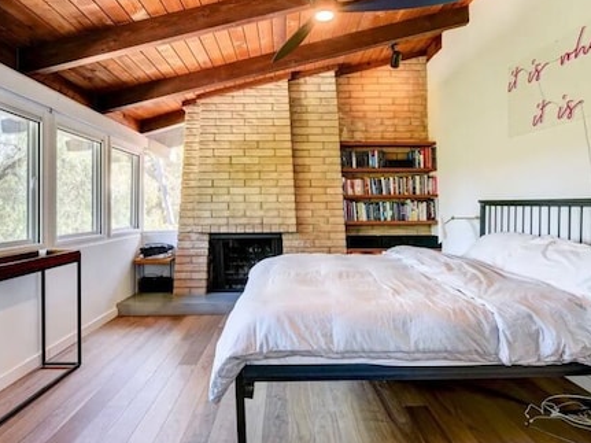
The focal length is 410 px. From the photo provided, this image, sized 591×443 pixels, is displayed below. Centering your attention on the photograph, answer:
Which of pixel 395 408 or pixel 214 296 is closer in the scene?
pixel 395 408

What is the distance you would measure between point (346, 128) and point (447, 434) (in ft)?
12.2

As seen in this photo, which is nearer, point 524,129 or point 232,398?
point 232,398

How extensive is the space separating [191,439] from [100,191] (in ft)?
9.51

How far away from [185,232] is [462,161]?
3.17 metres

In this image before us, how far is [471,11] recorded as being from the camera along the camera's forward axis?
3881 mm

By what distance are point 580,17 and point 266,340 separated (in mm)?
2728

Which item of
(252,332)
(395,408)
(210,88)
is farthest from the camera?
(210,88)

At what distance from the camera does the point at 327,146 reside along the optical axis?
488 centimetres

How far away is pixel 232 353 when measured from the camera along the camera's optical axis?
1.81 metres

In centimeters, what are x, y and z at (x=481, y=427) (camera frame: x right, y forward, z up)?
(98, 219, -107)

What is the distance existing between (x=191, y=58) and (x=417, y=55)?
2.93 metres

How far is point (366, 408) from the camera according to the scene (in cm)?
242

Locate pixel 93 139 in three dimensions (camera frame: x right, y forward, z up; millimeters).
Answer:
(-1985, 3996, 818)

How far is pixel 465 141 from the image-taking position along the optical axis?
4139 millimetres

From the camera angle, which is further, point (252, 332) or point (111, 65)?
point (111, 65)

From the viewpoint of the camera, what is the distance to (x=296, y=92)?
194 inches

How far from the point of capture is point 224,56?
3.78 meters

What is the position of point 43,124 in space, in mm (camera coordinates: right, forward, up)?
(-1967, 3159, 765)

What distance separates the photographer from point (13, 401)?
8.39ft

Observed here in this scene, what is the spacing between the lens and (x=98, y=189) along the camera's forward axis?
4181mm

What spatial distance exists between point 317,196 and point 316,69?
1545 mm

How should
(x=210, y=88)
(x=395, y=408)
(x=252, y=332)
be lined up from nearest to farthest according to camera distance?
(x=252, y=332)
(x=395, y=408)
(x=210, y=88)
